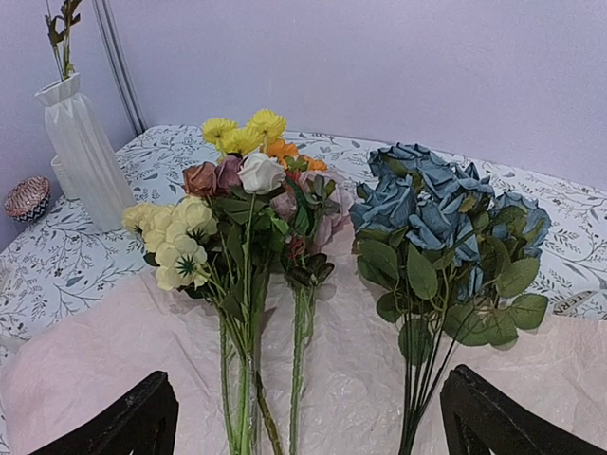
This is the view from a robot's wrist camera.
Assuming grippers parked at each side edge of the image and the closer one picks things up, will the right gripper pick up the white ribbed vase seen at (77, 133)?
No.
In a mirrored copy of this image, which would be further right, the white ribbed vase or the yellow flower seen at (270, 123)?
The white ribbed vase.
